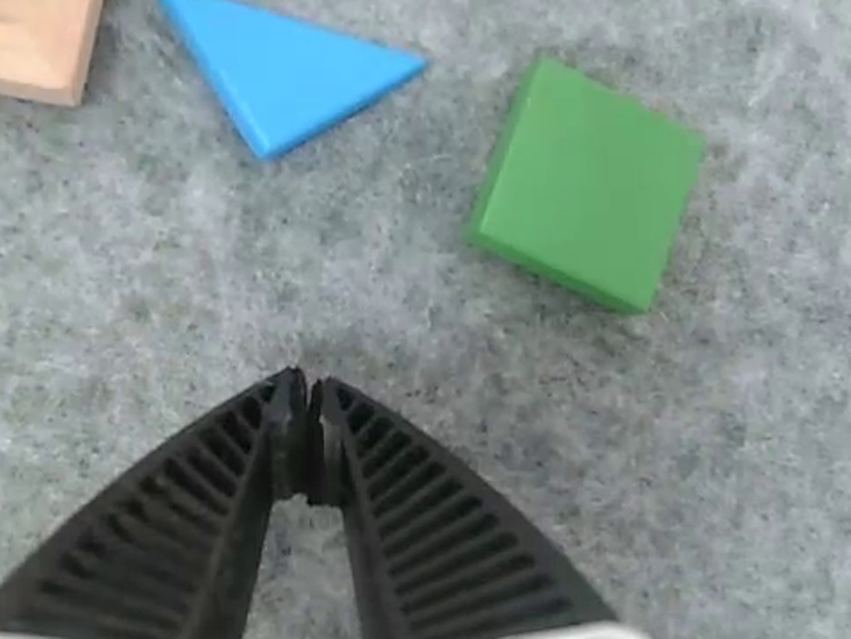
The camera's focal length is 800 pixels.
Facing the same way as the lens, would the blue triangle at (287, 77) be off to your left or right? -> left
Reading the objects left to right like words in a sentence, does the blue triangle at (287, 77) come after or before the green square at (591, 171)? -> before
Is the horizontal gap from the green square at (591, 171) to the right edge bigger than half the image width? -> no
